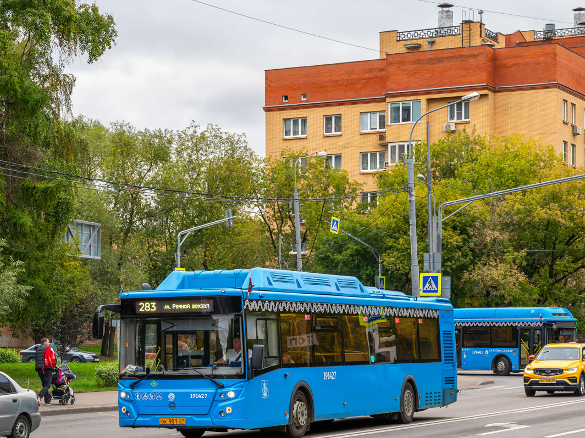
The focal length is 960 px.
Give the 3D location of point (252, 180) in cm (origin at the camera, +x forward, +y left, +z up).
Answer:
(6755, 280, 268)

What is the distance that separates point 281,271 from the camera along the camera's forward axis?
17.7m

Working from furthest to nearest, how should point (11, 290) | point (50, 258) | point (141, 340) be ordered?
point (50, 258), point (11, 290), point (141, 340)

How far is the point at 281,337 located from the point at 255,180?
50861mm

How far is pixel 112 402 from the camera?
27.5 meters

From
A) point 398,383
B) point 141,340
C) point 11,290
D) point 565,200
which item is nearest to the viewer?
point 141,340

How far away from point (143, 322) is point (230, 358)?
5.61ft

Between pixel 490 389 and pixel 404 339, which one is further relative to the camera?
pixel 490 389

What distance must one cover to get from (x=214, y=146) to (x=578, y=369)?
43677mm

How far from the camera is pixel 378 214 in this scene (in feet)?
199

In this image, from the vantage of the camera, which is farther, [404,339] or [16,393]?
[404,339]

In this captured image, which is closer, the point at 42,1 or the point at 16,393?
the point at 16,393

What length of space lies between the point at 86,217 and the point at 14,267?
34.0 meters

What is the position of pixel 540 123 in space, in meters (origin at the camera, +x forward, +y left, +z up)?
(70.12, -17.95, 6.91)

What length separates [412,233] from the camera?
33741 millimetres

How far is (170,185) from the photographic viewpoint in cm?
6743

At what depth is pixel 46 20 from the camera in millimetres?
32442

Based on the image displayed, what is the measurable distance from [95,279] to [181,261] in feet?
20.4

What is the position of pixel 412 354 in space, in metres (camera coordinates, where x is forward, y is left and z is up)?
(21.78, -2.72, -3.07)

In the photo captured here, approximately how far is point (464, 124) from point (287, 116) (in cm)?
1554

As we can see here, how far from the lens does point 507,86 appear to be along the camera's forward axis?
71.4m

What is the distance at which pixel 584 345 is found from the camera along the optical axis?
31998 millimetres

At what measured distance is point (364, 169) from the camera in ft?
254
